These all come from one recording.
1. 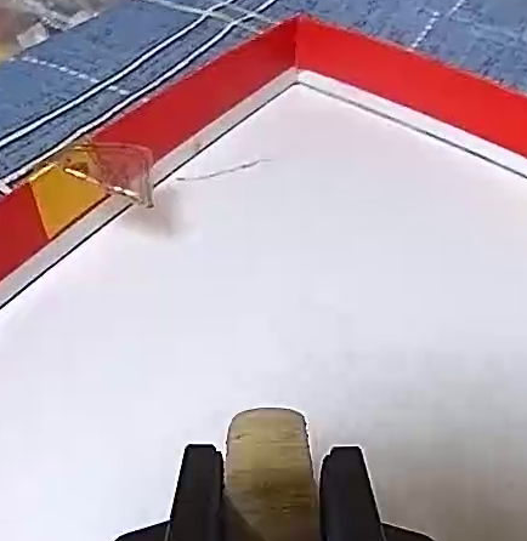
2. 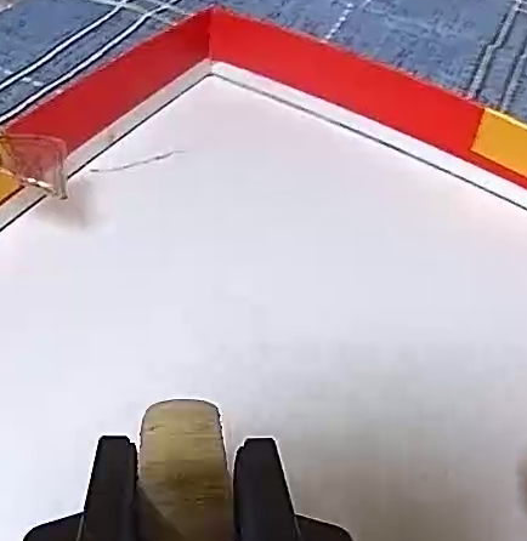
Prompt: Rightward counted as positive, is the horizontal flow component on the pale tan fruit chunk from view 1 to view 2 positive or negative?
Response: Negative

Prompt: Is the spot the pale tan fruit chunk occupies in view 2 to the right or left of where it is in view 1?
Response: Left

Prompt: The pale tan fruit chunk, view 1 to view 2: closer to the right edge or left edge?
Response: Left edge

